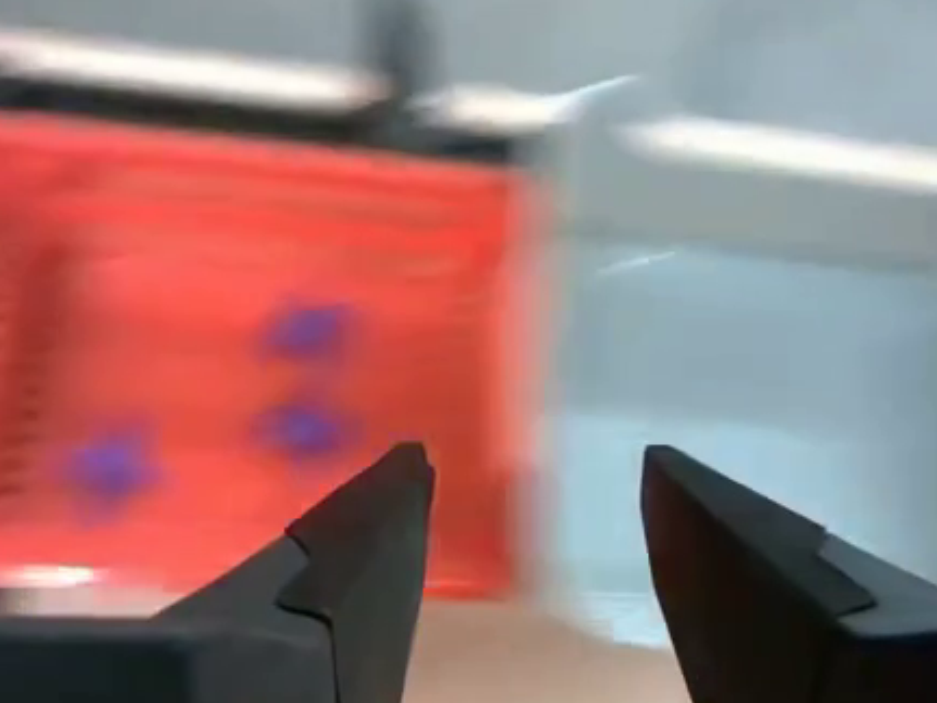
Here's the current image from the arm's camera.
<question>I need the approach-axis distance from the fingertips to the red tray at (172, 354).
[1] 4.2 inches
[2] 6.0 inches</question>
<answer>[1] 4.2 inches</answer>
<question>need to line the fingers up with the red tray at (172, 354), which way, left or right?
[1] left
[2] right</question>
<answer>[1] left</answer>
